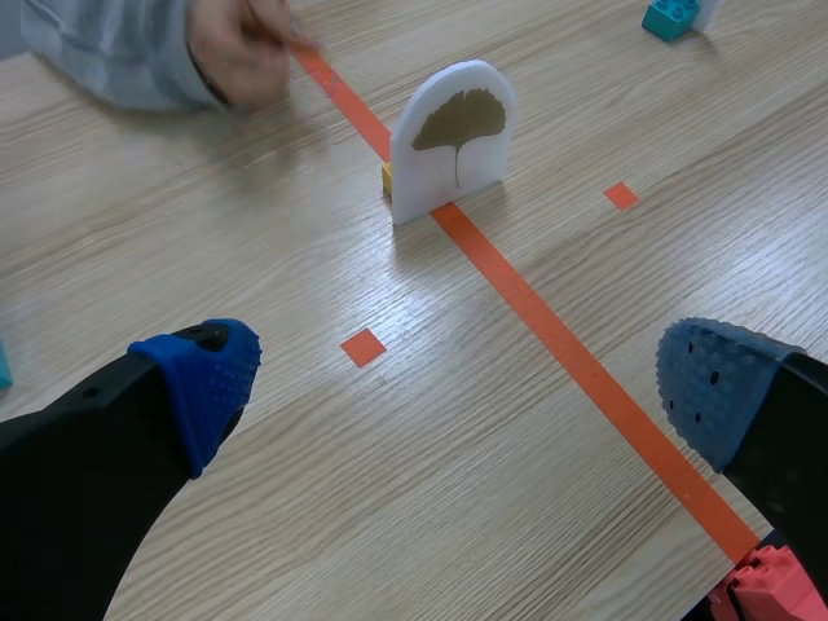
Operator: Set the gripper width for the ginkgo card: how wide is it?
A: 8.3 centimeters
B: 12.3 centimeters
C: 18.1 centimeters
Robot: A
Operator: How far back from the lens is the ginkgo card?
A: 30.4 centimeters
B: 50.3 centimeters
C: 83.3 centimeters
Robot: A
